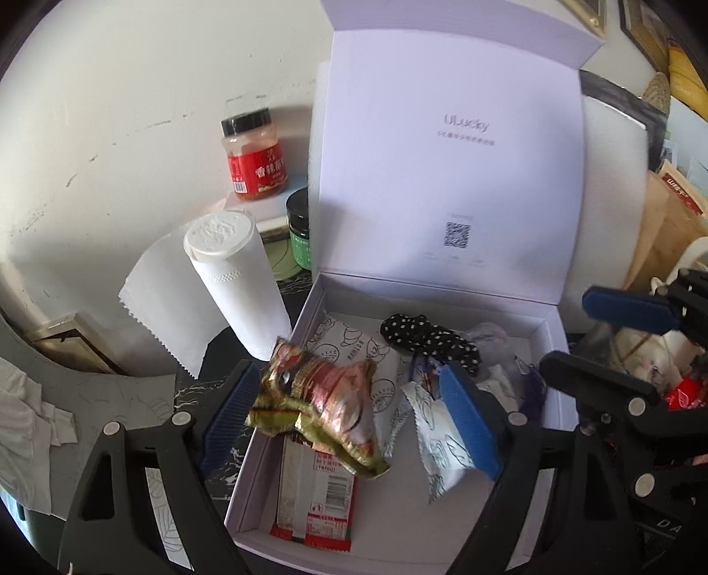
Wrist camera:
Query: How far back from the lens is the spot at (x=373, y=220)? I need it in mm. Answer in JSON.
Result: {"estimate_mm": 242}
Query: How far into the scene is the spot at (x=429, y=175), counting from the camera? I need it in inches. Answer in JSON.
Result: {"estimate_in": 8.5}
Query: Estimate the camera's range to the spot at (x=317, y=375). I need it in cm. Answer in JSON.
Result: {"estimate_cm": 15.3}
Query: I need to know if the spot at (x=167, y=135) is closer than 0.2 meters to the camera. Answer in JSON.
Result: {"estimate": false}
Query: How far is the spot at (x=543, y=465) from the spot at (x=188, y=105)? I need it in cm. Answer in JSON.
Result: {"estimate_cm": 50.4}
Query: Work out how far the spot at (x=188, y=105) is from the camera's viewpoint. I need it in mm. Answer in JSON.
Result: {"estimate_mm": 288}
